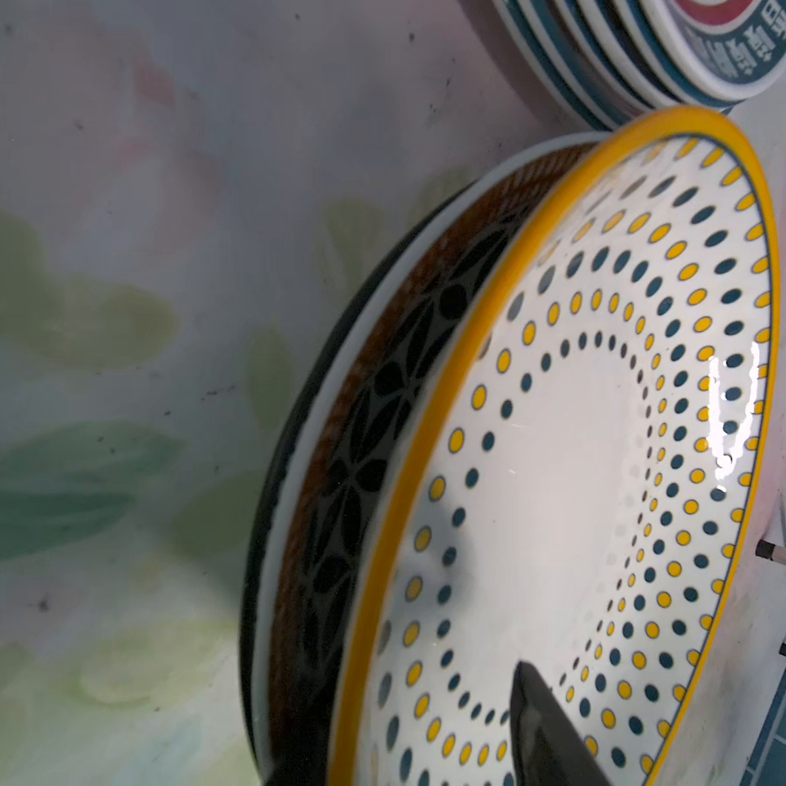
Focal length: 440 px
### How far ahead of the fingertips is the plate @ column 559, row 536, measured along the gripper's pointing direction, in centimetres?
The remaining forward travel before the fingers are even with the plate @ column 559, row 536 is 6.1 cm.

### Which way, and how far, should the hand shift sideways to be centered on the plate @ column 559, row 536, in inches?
The left/right gap between the gripper fingers and the plate @ column 559, row 536 measures 1.8 in right.

